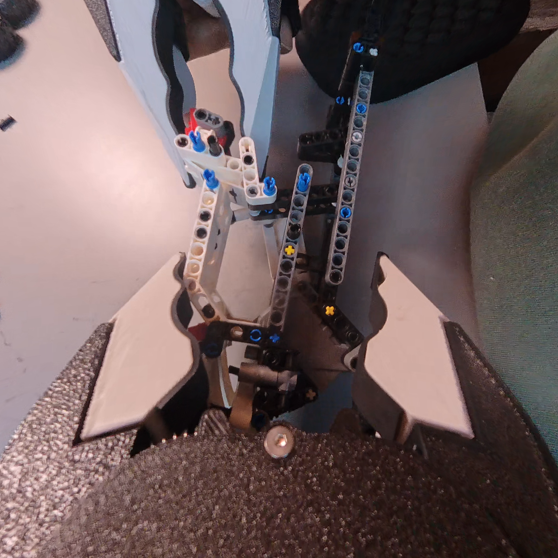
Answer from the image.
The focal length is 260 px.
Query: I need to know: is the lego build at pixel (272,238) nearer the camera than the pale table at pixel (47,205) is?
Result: Yes.
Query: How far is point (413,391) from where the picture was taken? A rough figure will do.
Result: 6 cm.
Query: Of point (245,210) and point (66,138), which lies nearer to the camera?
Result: Point (245,210).
